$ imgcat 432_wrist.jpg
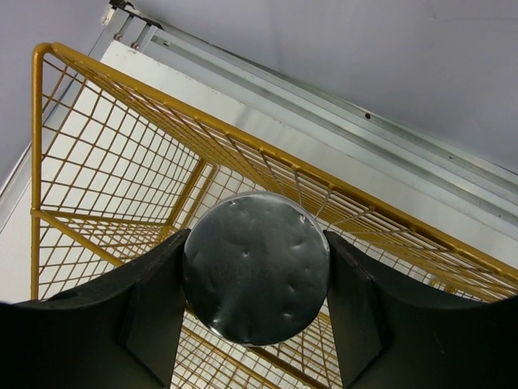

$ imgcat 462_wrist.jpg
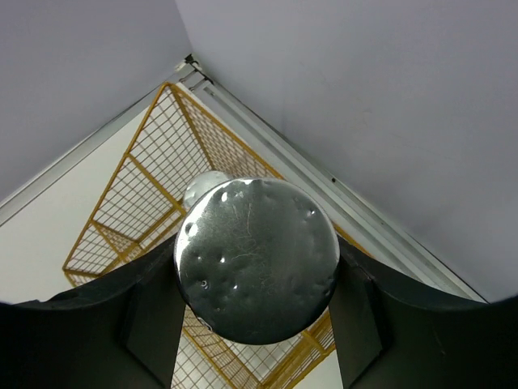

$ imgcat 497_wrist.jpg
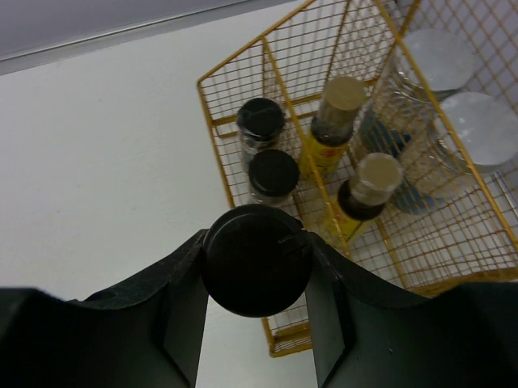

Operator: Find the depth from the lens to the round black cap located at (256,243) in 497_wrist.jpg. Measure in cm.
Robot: 11.8cm.
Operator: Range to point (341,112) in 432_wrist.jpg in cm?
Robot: 36.6cm.
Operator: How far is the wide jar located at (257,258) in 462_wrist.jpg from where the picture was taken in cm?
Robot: 10.5cm.
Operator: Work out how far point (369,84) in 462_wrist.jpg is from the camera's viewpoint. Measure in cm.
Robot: 31.9cm.
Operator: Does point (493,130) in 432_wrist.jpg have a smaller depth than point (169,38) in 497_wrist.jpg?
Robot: Yes.
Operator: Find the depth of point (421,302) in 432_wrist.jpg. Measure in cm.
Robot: 6.6cm.
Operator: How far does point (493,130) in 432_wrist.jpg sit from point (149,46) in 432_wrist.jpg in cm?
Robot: 39.7cm.
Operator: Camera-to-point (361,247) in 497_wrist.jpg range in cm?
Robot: 36.0cm.
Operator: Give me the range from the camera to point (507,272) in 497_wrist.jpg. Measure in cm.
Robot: 28.6cm.
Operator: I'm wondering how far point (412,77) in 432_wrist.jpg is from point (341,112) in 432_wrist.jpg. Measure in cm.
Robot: 9.7cm.
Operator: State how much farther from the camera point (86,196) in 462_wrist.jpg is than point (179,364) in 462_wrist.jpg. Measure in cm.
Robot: 10.1cm.
